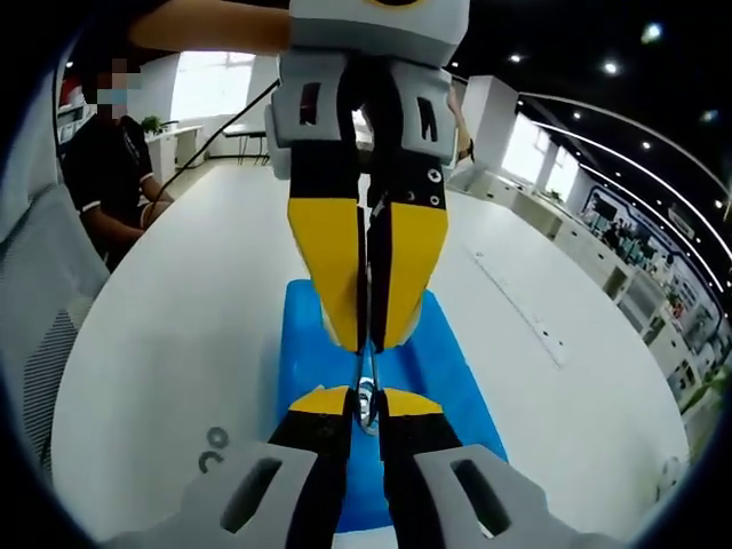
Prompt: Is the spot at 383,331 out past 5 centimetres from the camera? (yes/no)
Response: yes

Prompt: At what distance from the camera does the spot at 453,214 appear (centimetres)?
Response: 60 centimetres

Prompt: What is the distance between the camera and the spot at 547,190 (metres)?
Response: 4.28 metres

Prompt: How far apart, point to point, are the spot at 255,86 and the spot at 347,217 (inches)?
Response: 185 inches

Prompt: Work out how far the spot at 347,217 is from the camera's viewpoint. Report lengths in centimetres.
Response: 7 centimetres

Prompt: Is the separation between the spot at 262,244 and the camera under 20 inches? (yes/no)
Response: yes

